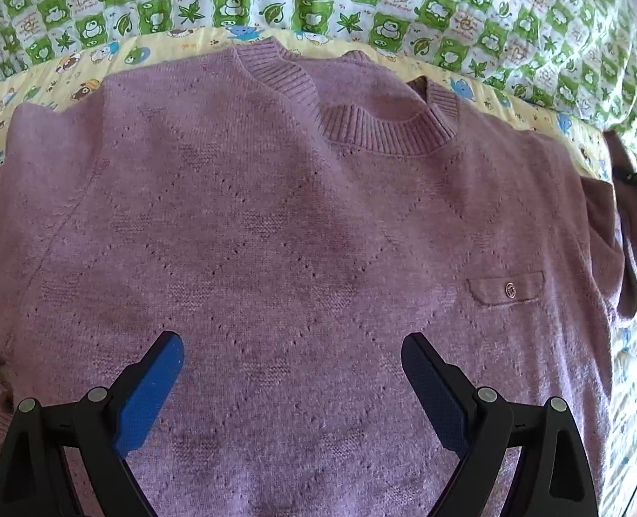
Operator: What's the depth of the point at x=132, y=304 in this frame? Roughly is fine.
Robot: About 11 centimetres.
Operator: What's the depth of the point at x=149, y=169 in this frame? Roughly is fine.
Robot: About 13 centimetres.
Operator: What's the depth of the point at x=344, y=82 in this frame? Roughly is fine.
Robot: About 18 centimetres.
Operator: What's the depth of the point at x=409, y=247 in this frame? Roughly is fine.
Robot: About 16 centimetres.
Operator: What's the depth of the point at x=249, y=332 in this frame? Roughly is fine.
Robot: About 13 centimetres.
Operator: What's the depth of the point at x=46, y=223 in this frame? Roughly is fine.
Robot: About 10 centimetres.
